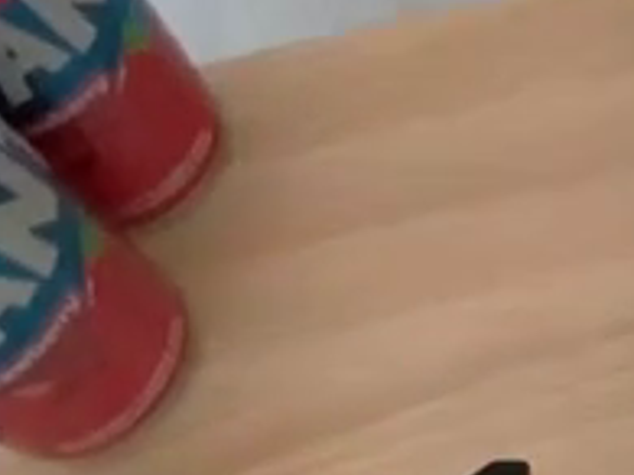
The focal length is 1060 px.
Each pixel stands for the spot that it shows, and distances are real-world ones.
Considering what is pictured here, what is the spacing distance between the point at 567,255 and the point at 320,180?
8.3 centimetres

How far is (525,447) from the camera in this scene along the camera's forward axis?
28.0 centimetres

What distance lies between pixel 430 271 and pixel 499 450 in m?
0.060

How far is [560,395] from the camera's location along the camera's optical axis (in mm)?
283

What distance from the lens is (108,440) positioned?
0.316m

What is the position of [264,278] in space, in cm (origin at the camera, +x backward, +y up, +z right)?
(-33.2, -1.3, -1.4)

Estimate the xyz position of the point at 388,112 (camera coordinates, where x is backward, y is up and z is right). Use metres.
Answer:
(-0.346, 0.040, 0.024)

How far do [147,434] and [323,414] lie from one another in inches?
2.02

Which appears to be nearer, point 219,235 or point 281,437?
point 281,437

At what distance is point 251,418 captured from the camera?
1.021ft

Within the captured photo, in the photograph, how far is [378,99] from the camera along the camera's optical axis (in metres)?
0.350

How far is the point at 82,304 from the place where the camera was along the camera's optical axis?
0.916ft

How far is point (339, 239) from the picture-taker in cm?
33.0

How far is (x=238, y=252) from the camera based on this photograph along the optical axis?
34.0cm

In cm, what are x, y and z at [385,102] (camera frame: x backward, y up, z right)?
(-34.8, 4.3, 2.3)

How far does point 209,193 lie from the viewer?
1.158 ft

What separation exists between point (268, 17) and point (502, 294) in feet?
0.624
